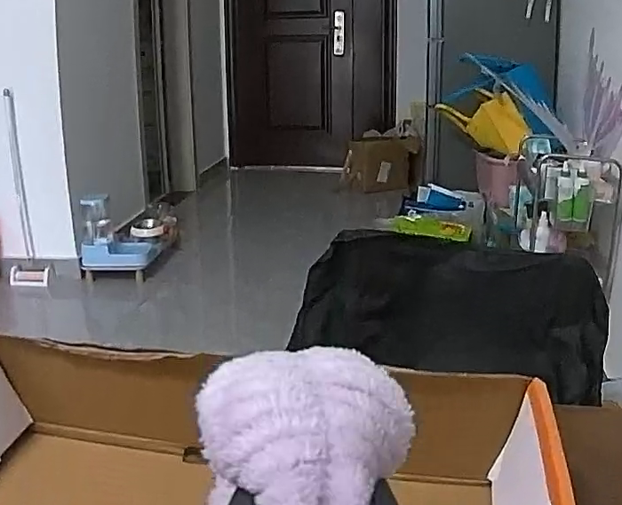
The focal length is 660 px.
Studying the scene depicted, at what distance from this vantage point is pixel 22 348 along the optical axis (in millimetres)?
371

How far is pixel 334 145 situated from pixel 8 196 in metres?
2.54

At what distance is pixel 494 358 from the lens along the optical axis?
1028mm

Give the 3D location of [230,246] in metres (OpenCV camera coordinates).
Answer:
(-0.389, -0.032, 3.206)

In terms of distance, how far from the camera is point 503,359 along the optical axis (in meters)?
1.02

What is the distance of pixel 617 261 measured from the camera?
1.74 metres

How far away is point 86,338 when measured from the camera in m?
2.32

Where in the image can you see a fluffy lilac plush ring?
(306, 459)

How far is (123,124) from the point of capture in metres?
3.17

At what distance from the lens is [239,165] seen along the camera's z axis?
4.80 meters

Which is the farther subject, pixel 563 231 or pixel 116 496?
pixel 563 231

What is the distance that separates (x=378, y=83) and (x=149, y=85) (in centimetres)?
169.3

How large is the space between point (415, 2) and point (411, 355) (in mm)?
3747

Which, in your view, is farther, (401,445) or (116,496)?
(116,496)

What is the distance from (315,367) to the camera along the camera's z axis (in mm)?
147

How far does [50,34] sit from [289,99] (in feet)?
7.78

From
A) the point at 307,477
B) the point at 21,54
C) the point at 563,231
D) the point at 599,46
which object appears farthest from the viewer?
the point at 21,54

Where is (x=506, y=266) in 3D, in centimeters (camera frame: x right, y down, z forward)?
(31.1, 1.8, 102.2)
